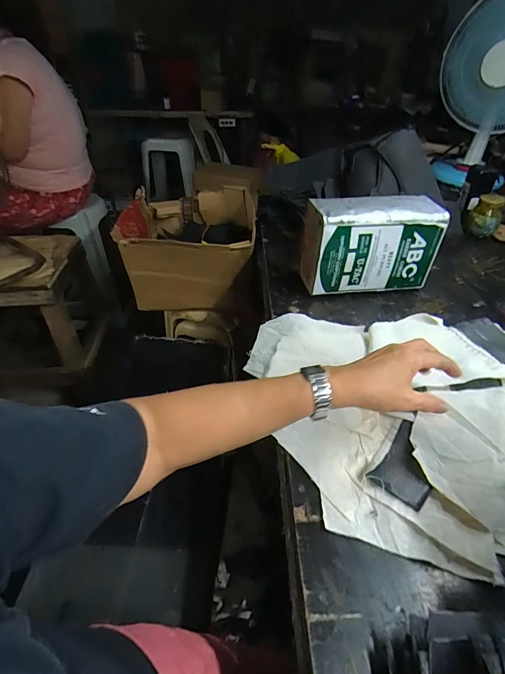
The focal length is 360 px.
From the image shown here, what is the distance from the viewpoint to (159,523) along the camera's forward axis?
23.61 inches

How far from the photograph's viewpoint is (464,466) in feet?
1.284

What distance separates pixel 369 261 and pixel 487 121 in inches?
44.45

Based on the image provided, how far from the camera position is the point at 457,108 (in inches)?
53.24

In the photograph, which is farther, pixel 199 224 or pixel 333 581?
pixel 199 224

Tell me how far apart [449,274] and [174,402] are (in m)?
0.661

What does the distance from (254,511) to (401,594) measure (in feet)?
2.429

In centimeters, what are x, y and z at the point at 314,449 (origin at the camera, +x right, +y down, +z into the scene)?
(7.7, 13.9, 44.6)

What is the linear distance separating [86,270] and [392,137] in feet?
4.248

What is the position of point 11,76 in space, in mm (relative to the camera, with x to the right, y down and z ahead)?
(-841, -907, 1255)

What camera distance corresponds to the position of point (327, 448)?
0.446 meters

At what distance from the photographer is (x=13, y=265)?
1.219m

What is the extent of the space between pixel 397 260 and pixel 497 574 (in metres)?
0.480

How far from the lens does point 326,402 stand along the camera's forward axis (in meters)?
0.371

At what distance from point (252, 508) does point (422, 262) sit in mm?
786

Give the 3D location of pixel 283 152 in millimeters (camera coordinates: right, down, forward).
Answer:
(126, -752, 1472)

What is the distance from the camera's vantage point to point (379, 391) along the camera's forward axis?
36.6 cm

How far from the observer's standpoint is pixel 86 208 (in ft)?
5.109

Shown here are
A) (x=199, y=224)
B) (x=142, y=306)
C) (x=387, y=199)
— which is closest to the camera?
(x=387, y=199)

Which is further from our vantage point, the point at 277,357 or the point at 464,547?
the point at 277,357

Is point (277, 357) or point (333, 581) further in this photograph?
point (277, 357)

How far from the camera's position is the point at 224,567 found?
98.9cm

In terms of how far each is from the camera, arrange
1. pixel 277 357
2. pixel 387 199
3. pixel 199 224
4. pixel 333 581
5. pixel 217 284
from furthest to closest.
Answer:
pixel 199 224, pixel 217 284, pixel 387 199, pixel 277 357, pixel 333 581
